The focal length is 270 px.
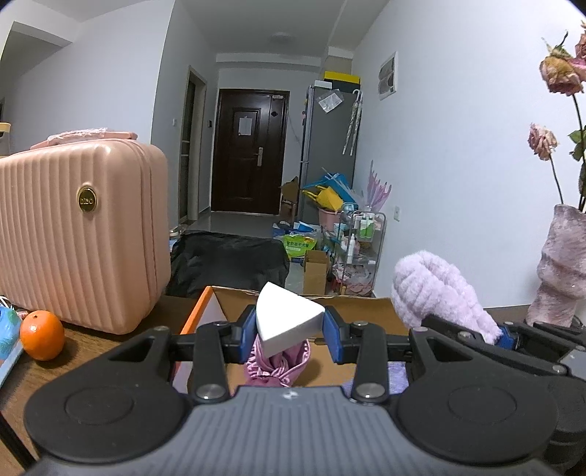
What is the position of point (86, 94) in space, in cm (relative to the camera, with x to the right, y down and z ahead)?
(-213.1, -156.2, 191.4)

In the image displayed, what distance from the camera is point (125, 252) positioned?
25.5cm

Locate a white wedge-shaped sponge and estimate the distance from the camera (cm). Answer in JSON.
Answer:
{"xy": [286, 317], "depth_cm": 14.0}

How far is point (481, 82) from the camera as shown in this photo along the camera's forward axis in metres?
0.761

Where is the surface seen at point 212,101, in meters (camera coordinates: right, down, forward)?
(-1.279, -2.320, 3.886)

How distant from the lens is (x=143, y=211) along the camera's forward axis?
0.279 metres

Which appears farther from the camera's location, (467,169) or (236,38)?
(236,38)

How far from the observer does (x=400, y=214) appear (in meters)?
1.628

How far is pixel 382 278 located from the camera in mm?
1846

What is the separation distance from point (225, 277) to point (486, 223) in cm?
104.7

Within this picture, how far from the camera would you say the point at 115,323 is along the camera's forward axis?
0.267 m

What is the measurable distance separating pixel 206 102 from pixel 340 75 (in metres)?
2.056

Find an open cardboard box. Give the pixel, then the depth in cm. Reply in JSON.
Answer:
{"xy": [234, 298], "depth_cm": 32.0}

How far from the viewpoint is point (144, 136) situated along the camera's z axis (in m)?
2.149

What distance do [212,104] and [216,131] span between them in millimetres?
514

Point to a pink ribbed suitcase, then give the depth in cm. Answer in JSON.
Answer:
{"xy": [77, 234], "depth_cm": 23.2}

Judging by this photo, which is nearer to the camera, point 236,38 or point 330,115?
point 330,115

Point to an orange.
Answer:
(42, 335)

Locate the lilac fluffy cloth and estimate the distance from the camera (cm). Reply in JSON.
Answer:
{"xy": [436, 293], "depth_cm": 16.6}

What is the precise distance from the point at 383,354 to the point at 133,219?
0.278 m

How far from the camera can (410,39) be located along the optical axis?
1.317m

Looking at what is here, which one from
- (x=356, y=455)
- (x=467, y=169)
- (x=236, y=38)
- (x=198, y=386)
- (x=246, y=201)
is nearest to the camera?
(x=356, y=455)

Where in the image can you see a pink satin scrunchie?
(277, 361)
